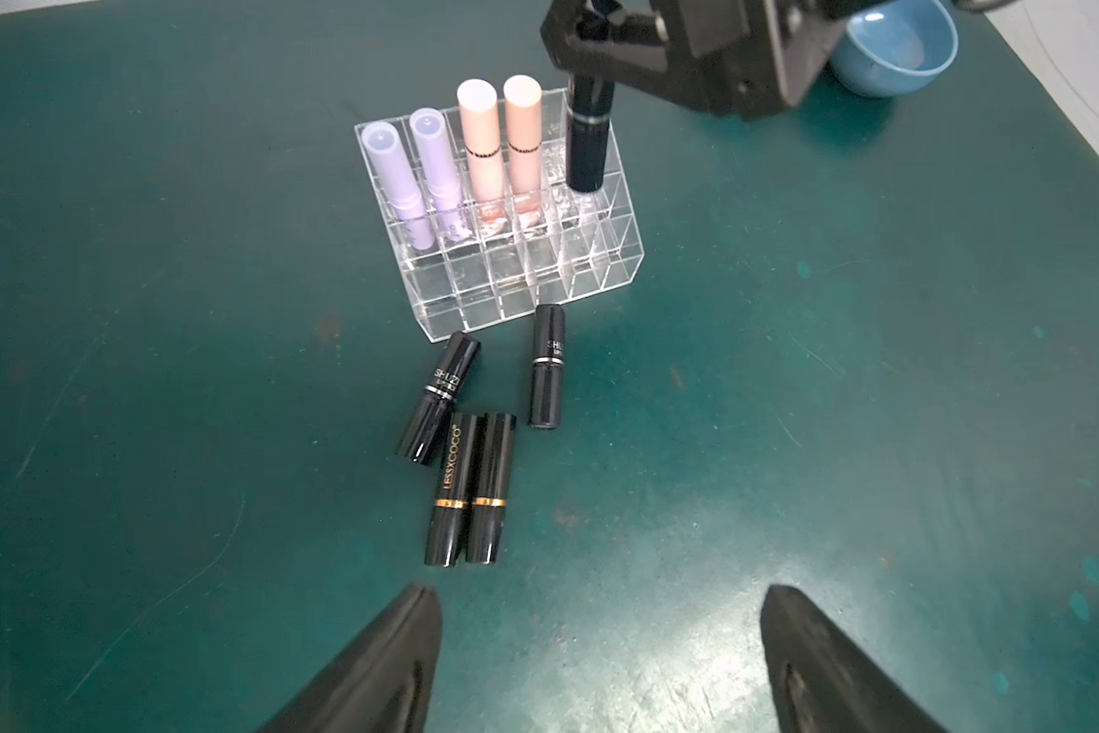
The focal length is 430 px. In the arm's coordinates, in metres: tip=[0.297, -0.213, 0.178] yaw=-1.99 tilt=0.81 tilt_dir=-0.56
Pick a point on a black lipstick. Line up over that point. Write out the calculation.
Black lipstick: pixel (588, 145)
Where the gripper would land: (560, 556)
Offset right in the image ≈ -0.001 m
Offset up in the image ≈ 0.153 m
Image right, in the arm's axes = (cos(yaw), sin(yaw)) = (cos(-1.99), sin(-1.99)) = (-0.407, -0.913)
Image up, in the arm's axes = (-sin(yaw), cos(yaw)) = (0.913, -0.407)
Move = offset right · image right + offset up · image up = -0.001 · (-0.407, -0.913) + 0.153 · (0.913, -0.407) = (0.140, -0.061) m
Goal = tip + move = (0.297, -0.213) + (0.140, -0.061) = (0.437, -0.274) m
Length of the move = √(0.140² + (-0.061)²) = 0.153 m
Already lined up (within 0.02 m)? 0.153 ≥ 0.02, so no
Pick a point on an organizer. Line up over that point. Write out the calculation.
Organizer: pixel (527, 276)
Where the gripper would land: (560, 556)
Offset right in the image ≈ -0.028 m
Offset up in the image ≈ 0.164 m
Image right, in the arm's axes = (cos(yaw), sin(yaw)) = (cos(-1.99), sin(-1.99)) = (-0.407, -0.913)
Image up, in the arm's axes = (-sin(yaw), cos(yaw)) = (0.913, -0.407)
Move = offset right · image right + offset up · image up = -0.028 · (-0.407, -0.913) + 0.164 · (0.913, -0.407) = (0.161, -0.041) m
Goal = tip + move = (0.297, -0.213) + (0.161, -0.041) = (0.458, -0.254) m
Length of the move = √(0.161² + (-0.041)²) = 0.166 m
Already lined up (within 0.02 m)? 0.166 ≥ 0.02, so no
